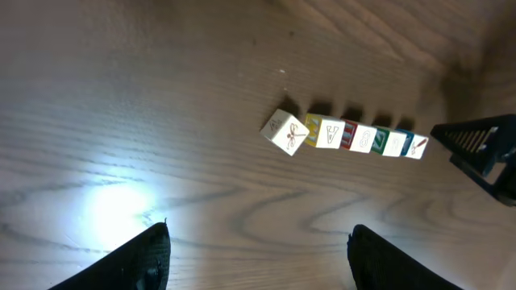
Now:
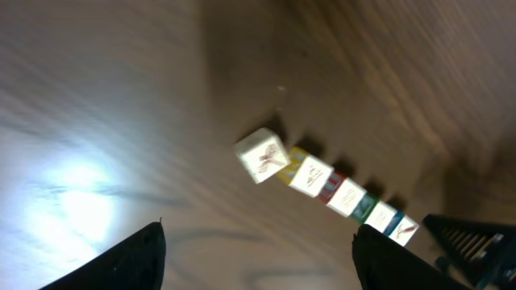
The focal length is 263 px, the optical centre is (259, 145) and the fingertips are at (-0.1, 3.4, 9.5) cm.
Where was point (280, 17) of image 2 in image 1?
[262, 11]
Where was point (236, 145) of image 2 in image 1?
[262, 131]
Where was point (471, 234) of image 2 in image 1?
[473, 132]
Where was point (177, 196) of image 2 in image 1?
[231, 187]
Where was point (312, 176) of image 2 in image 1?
[331, 133]
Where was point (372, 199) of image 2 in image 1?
[384, 132]
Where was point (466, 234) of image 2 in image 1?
[469, 133]
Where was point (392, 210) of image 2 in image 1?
[403, 133]
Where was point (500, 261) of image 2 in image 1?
[498, 148]
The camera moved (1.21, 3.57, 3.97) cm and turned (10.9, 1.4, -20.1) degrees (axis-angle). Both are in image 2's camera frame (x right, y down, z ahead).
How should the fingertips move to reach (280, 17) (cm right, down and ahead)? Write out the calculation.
In image 1: (262, 11)
Lens distortion: small
Corrected for the turn = (262, 11) rotated by (-10.9, -1.4, 20.1) degrees = (290, 76)
Shift in y = 76 - 17 = 59 px
Pixels from centre = 76 - 145 = -69 px
Depth = (focal length * move down - pixels from centre * move ahead) / shift = (263 * 3.57 - (-69) * 3.97) / 59 = (938.91 - (-273.93)) / 59 = 1212.84 / 59 = 20.6 cm
Right of the camera = (x - centre x) * depth / focal length = (280 - 259) * 20.6 / 263 = 1.6 cm
Down from the camera = (y - centre y) * depth / focal length = (17 - 145) * 20.6 / 263 = -10.0 cm
Offset = (right, down, depth) - fingertips = (1.6, -10.0, 20.6) - (-0.1, 3.4, 9.5) = (1.7, -13.4, 11.1) cm
Is that point where the fingertips would close? no
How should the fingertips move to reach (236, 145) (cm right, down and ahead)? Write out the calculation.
In image 1: (262, 131)
Lens distortion: small
Corrected for the turn = (262, 131) rotated by (-10.9, -1.4, 20.1) degrees = (252, 181)
Shift in y = 181 - 145 = 36 px
Pixels from centre = 181 - 145 = 36 px
Depth = (focal length * move down - pixels from centre * move ahead) / shift = (263 * 3.57 - 36 * 3.97) / 36 = (938.91 - 142.92) / 36 = 795.99 / 36 = 22.1 cm
Right of the camera = (x - centre x) * depth / focal length = (236 - 259) * 22.1 / 263 = -1.9 cm
Down from the camera = (y - centre y) * depth / focal length = (145 - 145) * 22.1 / 263 = 0.0 cm
Offset = (right, down, depth) - fingertips = (-1.9, 0.0, 22.1) - (-0.1, 3.4, 9.5) = (-1.8, -3.4, 12.6) cm
Is that point where the fingertips would close? no
